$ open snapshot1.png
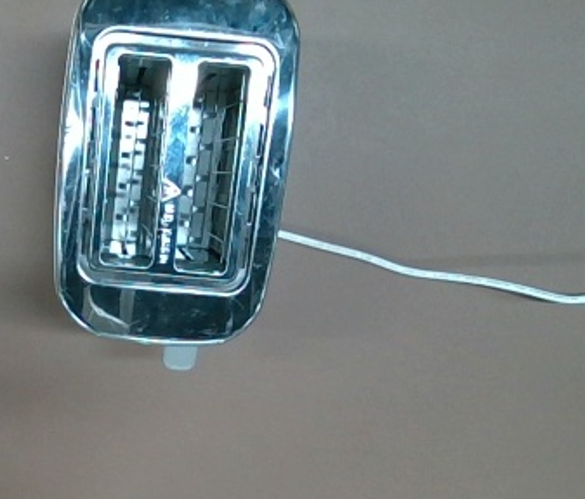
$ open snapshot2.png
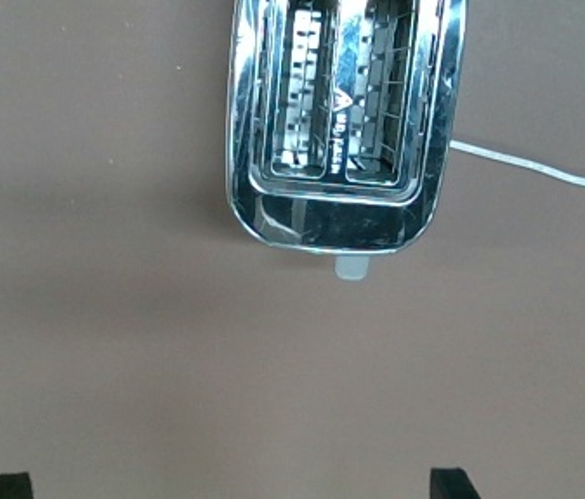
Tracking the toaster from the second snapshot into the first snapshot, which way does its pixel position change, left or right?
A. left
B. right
A.

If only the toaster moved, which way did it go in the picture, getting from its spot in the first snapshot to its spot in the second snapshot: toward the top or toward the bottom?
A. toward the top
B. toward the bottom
A.

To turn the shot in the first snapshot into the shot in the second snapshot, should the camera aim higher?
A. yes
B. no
B.

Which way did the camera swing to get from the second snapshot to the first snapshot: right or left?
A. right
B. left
A.

